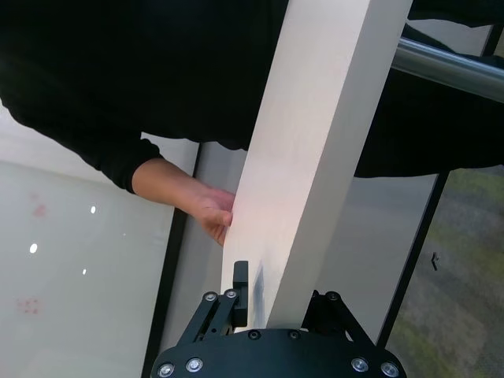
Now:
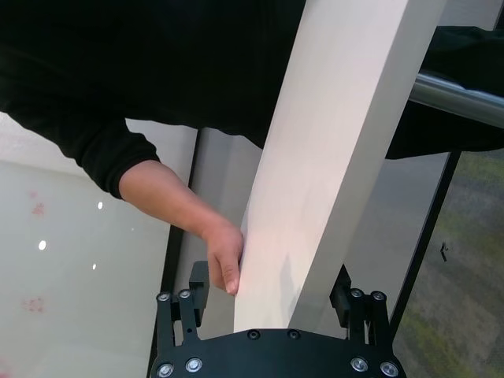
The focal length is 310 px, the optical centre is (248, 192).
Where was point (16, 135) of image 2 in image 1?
[20, 136]
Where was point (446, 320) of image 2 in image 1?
[436, 327]
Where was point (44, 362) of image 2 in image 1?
[35, 366]
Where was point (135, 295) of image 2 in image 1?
[131, 299]
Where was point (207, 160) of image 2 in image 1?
[208, 166]
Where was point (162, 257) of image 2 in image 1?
[160, 262]
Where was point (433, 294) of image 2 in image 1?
[424, 302]
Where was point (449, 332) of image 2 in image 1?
[439, 339]
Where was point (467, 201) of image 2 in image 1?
[457, 213]
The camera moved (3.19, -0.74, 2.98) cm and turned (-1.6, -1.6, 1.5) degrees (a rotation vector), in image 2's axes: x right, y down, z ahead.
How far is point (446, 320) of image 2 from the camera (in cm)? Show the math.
Match in image 1: (436, 327)
Lens distortion: small
Corrected for the turn = (436, 327) rotated by (1.6, 1.6, -1.5) degrees = (449, 314)
Disparity in y = 314 - 320 = -6 px, too small to triangulate
Estimated depth: about 110.1 cm
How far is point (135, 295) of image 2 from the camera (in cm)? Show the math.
Match in image 1: (131, 299)
Lens distortion: small
Corrected for the turn = (131, 299) rotated by (1.6, 1.6, -1.5) degrees = (144, 291)
Disparity in x = 144 - 135 = 9 px, too small to triangulate
Estimated depth: about 128.2 cm
